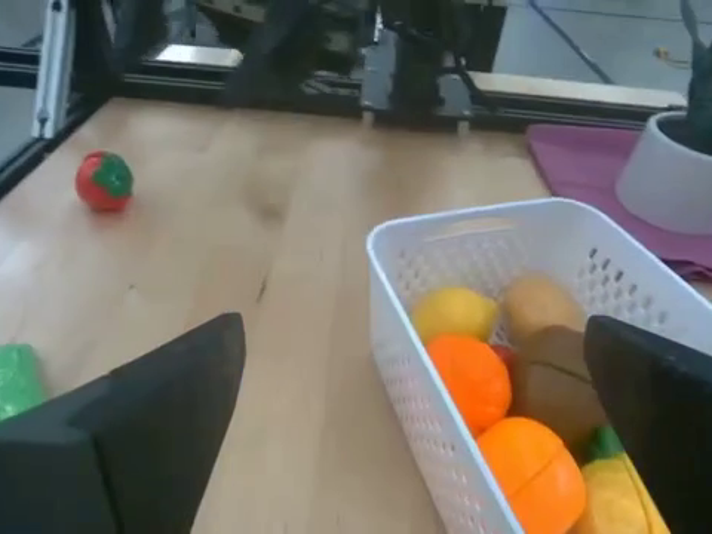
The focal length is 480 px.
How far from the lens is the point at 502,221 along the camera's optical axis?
285 mm

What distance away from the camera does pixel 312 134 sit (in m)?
0.511

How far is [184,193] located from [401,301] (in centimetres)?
22.9

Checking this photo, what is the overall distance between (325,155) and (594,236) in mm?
276

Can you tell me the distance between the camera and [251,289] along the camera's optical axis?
33.6 cm

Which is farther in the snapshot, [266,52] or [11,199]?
[11,199]

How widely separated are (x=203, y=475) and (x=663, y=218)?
1.461 ft

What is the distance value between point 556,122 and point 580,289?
0.321 m

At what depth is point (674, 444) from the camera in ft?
0.256

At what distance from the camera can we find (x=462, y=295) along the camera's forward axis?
0.924 ft

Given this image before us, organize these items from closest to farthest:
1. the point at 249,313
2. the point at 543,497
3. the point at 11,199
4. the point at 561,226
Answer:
the point at 543,497, the point at 561,226, the point at 249,313, the point at 11,199

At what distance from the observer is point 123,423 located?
67mm

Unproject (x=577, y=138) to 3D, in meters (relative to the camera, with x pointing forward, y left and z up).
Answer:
(0.521, -0.241, 0.140)

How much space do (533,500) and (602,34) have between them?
4.226 metres

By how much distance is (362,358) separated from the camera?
0.300m

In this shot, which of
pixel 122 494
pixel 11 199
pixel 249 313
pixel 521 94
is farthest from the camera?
pixel 521 94

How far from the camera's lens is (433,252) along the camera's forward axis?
0.916ft

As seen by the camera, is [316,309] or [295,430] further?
[316,309]

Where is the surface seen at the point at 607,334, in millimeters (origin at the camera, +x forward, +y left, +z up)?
(95, -50, -13)

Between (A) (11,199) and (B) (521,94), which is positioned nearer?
(A) (11,199)

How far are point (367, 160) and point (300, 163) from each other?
6.6 centimetres

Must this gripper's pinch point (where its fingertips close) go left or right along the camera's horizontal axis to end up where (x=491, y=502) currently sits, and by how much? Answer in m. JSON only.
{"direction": "right", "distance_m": 0.033}

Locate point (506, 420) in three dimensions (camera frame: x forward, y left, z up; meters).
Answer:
(0.217, -0.068, -0.069)

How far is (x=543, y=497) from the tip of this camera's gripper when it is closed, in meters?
0.124

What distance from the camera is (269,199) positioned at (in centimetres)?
41.6

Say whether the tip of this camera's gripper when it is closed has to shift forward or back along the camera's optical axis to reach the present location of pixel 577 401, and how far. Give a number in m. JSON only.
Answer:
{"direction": "forward", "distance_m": 0.122}

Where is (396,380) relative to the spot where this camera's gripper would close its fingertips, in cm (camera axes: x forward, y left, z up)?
(14.2, -1.0, -4.1)
